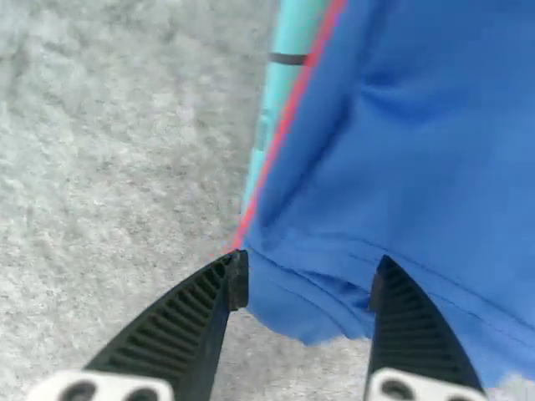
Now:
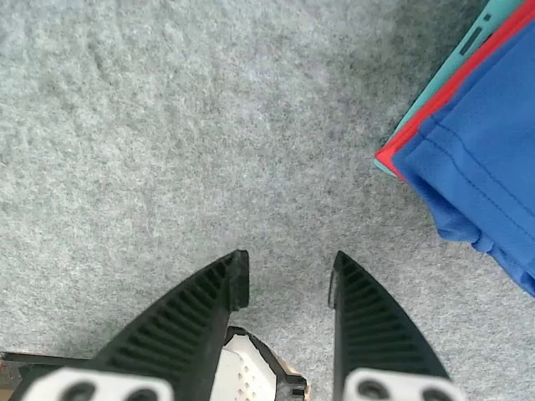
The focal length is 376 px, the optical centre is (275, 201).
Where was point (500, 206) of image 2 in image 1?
[316, 303]
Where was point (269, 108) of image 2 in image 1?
[123, 223]
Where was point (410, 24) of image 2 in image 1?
[217, 125]
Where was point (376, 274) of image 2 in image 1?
[294, 345]
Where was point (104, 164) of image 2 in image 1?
[6, 298]
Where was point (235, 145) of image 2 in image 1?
[108, 260]
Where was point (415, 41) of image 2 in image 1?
[228, 138]
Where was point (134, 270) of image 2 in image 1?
hidden
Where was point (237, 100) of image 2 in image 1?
[93, 223]
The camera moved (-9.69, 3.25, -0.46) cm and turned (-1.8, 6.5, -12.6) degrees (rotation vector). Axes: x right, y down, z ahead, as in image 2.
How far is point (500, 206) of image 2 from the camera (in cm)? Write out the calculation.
In image 1: (316, 303)
Lens distortion: small
Without the rotation = (316, 303) rotated by (1.8, -6.5, 12.6) degrees = (252, 292)
Disparity in x = 252 - 500 = -248 px
Pixels from centre = 252 - 275 = -23 px
Depth = (focal length * move right - pixels from centre * move ahead) / disparity = (376 * (-9.69) - (-23) * (-0.46)) / (-248) = (-3643.44 - 10.58) / (-248) = -3654.02 / (-248) = 14.7 cm
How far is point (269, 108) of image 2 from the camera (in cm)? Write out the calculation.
In image 1: (123, 223)
Lens distortion: small
Without the rotation = (123, 223) rotated by (1.8, -6.5, 12.6) degrees = (71, 172)
Disparity in x = 71 - 269 = -198 px
Pixels from centre = 71 - 275 = -204 px
Depth = (focal length * move right - pixels from centre * move ahead) / disparity = (376 * (-9.69) - (-204) * (-0.46)) / (-198) = (-3643.44 - 93.84) / (-198) = -3737.28 / (-198) = 18.9 cm
